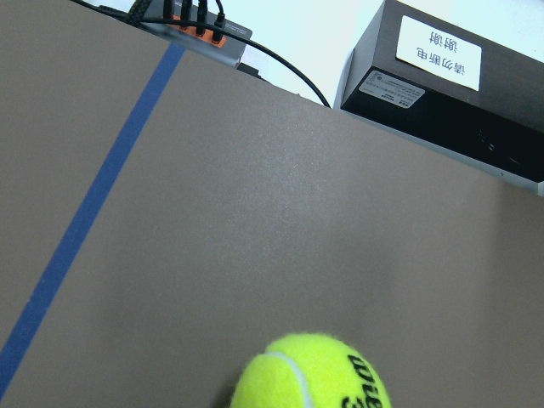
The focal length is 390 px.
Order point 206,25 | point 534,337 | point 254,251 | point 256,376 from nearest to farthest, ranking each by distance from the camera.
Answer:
point 256,376 → point 254,251 → point 534,337 → point 206,25

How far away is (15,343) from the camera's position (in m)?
0.177

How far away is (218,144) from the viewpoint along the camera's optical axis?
0.230 meters

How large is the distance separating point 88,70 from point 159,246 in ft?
0.365

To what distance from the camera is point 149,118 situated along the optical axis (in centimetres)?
22.5

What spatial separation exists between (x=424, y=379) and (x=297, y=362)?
10.1cm

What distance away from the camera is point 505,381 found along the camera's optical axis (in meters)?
0.227

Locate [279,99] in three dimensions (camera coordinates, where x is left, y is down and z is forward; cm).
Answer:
(-0.4, -6.5, 24.9)

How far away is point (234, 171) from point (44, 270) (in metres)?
0.108

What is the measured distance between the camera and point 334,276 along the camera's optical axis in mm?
222

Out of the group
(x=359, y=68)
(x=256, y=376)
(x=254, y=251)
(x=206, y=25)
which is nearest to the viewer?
(x=256, y=376)

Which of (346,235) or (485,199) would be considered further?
(485,199)

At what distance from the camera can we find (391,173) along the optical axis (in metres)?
0.252

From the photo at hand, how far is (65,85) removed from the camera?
0.219 m

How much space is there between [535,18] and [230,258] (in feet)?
1.757

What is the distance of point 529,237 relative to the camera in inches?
10.32

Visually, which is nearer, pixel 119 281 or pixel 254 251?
pixel 119 281

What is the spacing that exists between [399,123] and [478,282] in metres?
0.174

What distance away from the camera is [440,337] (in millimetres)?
226

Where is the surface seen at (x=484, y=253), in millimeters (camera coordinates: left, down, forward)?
(-135, 33, 250)

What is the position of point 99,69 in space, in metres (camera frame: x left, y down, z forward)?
(0.100, -0.077, 0.227)

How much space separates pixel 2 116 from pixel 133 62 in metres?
0.076

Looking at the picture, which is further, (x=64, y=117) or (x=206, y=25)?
(x=206, y=25)
